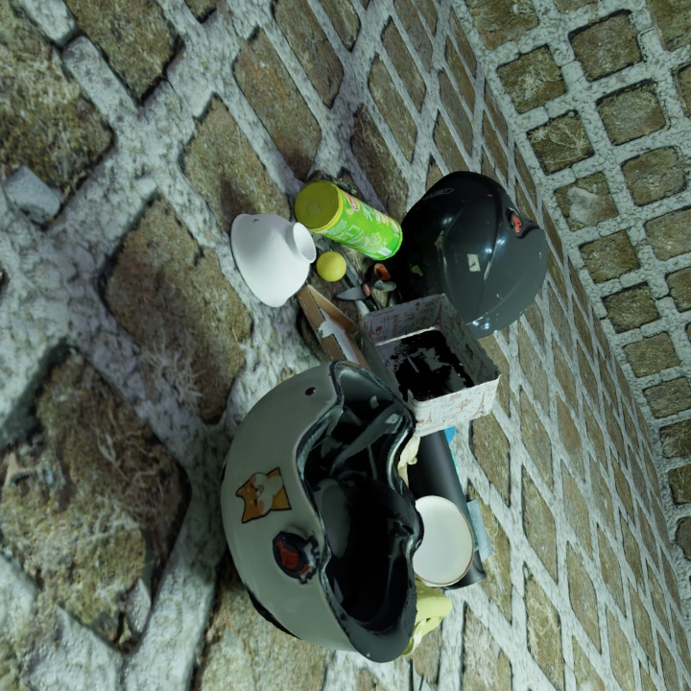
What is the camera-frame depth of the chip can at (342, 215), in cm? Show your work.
Edge pixels: (297, 194), (396, 252)
Real span across the line of sight ≈ 16.6 cm
Span in the image = √((396 − 297)² + (252 − 194)²) = 115 px
Focal length ≈ 880 px
Depth = focal length × real span / span in the image = 880 × 16.6 / 115 = 127.0 cm
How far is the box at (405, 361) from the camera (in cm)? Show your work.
Edge pixels: (309, 285), (464, 422)
Real span across the line of sight ≈ 27.1 cm
Span in the image = √((464 − 309)² + (422 − 285)²) = 207 px
Depth = focal length × real span / span in the image = 880 × 27.1 / 207 = 115.2 cm
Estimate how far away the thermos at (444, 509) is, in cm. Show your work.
Edge pixels: (442, 430), (451, 588)
Real span across the line of sight ≈ 22.3 cm
Span in the image = √((451 − 442)² + (588 − 430)²) = 158 px
Depth = focal length × real span / span in the image = 880 × 22.3 / 158 = 124.2 cm
